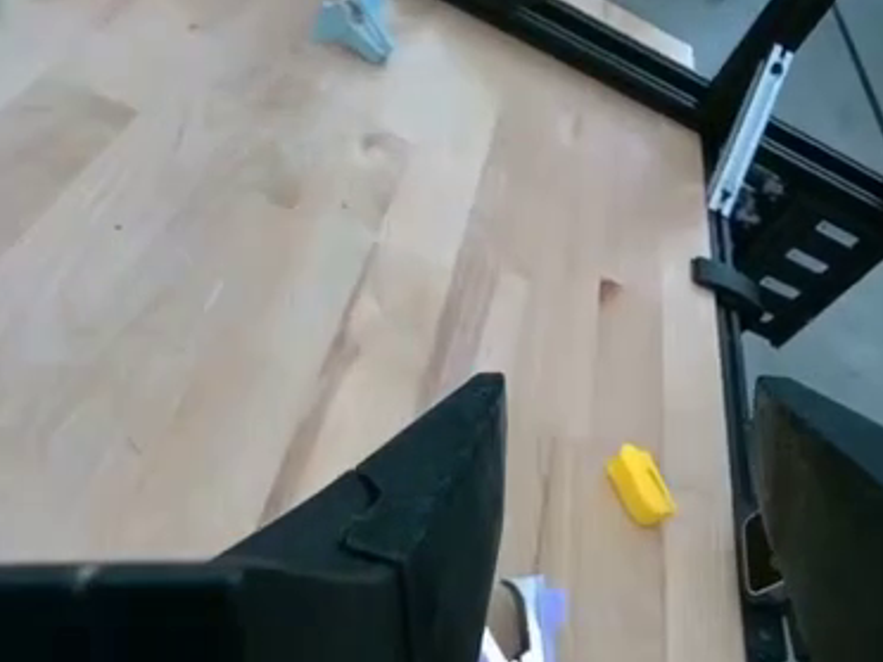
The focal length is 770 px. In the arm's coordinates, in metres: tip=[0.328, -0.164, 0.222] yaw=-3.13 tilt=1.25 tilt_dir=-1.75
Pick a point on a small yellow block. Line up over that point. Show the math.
Small yellow block: at (632, 468)
Going straight down, the gripper lands: below the picture
Error right in the picture ≈ 0.147 m
Error up in the picture ≈ 0.153 m
Picture right, in the arm's axes = (cos(yaw), sin(yaw)) = (cos(-3.13), sin(-3.13)) = (-1.000, -0.012)
Picture up, in the arm's axes = (-sin(yaw), cos(yaw)) = (0.012, -1.000)
Move = error right * picture right + error up * picture up = 0.147 * (-1.000, -0.012) + 0.153 * (0.012, -1.000) = (-0.145, -0.155) m
New position = tip + move = (0.328, -0.164) + (-0.145, -0.155) = (0.183, -0.319) m
Length of the move = sqrt((-0.145)^2 + (-0.155)^2) = 0.212 m
Lined up already (within 0.02 m)? 0.212 >= 0.02, so no
